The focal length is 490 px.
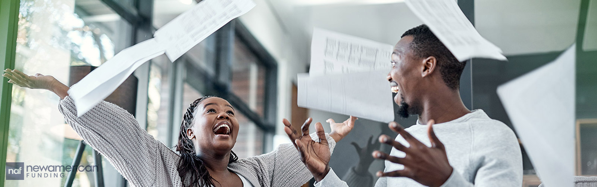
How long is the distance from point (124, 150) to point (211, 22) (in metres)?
0.40

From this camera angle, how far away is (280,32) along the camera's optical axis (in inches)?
159

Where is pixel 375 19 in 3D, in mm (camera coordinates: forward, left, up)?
(1974, -312, 299)

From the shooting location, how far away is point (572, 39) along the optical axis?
157cm

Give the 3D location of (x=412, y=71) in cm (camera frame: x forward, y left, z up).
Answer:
(114, -27, 5)

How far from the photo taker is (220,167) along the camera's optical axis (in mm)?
1440

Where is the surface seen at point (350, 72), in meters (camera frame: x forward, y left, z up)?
(1.33, -0.14, 0.06)

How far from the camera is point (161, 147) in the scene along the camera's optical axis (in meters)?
1.39

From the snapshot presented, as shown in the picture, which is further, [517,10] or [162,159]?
[517,10]

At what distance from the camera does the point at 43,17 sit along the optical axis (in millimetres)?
1983

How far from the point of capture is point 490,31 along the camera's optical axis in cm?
166

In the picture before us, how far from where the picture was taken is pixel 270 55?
4.56 meters

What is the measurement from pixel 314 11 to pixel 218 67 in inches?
57.3

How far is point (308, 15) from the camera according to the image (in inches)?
114

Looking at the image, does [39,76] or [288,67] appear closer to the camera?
[39,76]

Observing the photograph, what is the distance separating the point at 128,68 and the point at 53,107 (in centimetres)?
114

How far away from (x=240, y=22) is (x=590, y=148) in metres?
2.99

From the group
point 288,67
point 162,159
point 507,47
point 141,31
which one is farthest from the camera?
point 288,67

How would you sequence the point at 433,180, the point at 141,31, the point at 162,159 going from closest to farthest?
the point at 433,180, the point at 162,159, the point at 141,31

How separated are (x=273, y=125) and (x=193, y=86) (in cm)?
117

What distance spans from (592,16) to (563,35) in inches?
4.8

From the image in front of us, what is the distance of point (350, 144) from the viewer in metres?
1.68

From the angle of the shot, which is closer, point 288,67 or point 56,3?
point 56,3
